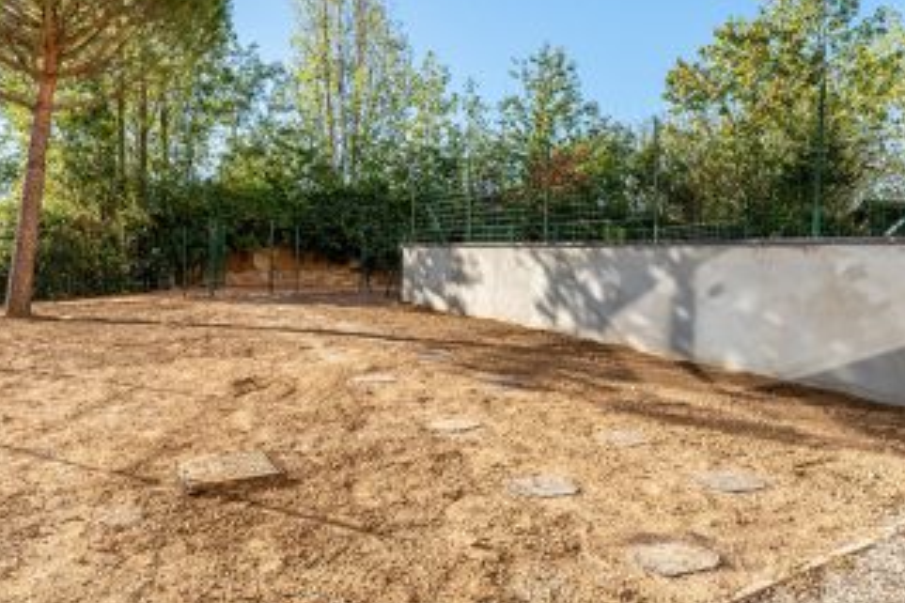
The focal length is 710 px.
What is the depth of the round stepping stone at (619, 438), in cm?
481.6
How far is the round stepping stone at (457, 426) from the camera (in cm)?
505.1
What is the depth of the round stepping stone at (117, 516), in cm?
353.1
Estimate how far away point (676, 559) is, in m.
3.06
